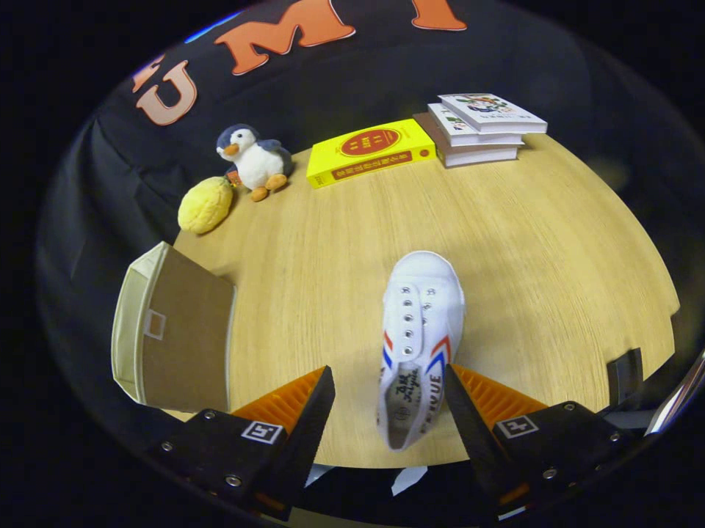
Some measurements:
Camera distance of the bumpy yellow plush fruit located at [205, 204] (inches)? Digits only.
19.8
Range to the spot at [446, 128] (inches)? Digits only.
14.5
Find how much deeper the spot at [305, 342] is than the spot at [272, 414] in this image. (in inches) Digits only.
8.6
Of the spot at [306, 185] and the spot at [263, 402], which is a longer way from the camera?
spot at [306, 185]
Tell me the distance from the viewpoint to the spot at [235, 140]. (in inches) Digits only.
16.9
What distance separates the spot at [305, 342] from the bumpy yellow plush fruit located at [205, 204] (inches)? Digits only.
18.2
